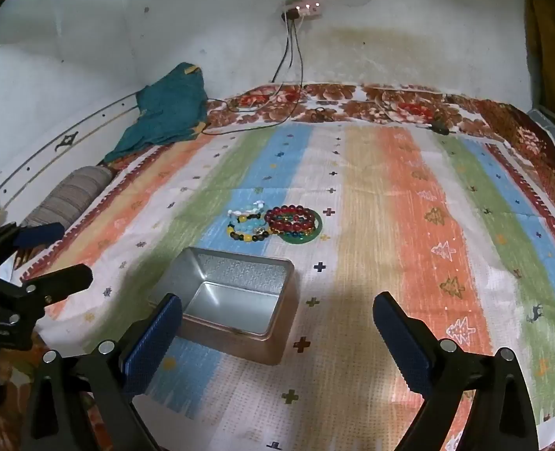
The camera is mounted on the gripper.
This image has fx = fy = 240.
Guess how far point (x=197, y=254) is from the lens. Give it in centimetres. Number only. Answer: 28.6
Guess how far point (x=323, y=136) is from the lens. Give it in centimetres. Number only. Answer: 64.9
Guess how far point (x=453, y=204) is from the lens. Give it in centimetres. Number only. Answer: 36.1
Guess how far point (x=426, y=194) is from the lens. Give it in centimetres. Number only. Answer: 38.9
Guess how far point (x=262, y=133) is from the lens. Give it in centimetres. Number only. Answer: 72.9
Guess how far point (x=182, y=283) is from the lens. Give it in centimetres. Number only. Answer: 27.9
